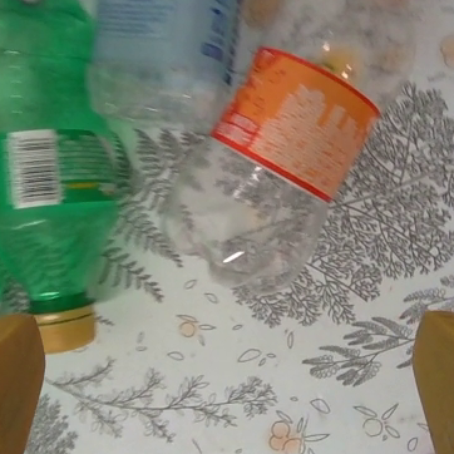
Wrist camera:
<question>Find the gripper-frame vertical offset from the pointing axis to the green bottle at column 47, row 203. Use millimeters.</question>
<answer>Down by 32 mm.</answer>
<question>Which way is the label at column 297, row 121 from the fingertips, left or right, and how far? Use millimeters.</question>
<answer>Right by 25 mm.</answer>
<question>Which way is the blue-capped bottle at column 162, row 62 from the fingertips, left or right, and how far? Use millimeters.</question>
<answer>Left by 26 mm.</answer>
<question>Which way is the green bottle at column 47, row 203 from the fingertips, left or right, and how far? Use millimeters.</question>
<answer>Left by 72 mm.</answer>
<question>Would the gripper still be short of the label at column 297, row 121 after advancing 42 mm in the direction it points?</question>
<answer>Yes.</answer>
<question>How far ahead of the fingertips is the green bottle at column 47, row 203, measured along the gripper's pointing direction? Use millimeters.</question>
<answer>About 100 mm.</answer>
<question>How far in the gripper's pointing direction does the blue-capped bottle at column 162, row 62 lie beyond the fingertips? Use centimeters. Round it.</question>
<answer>About 13 cm.</answer>
